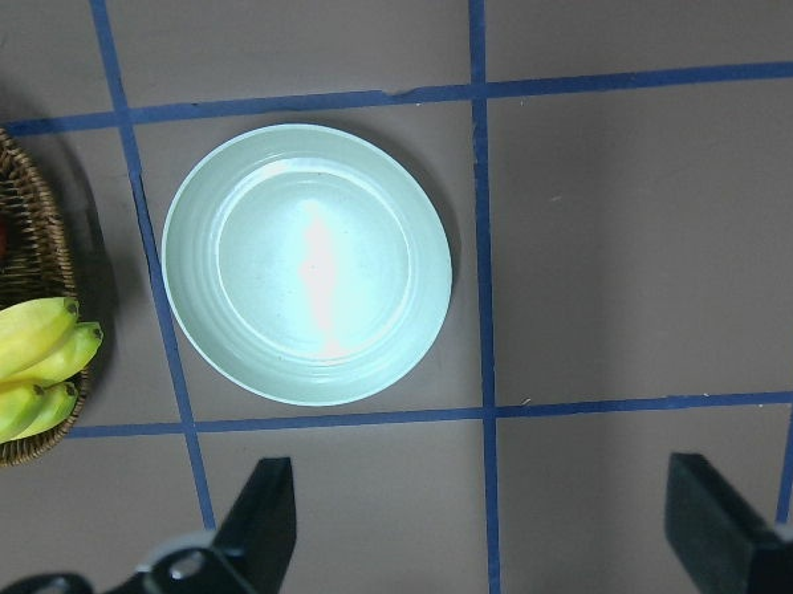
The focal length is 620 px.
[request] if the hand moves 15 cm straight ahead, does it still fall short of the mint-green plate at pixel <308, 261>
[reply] yes
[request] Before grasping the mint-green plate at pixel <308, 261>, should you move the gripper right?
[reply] no
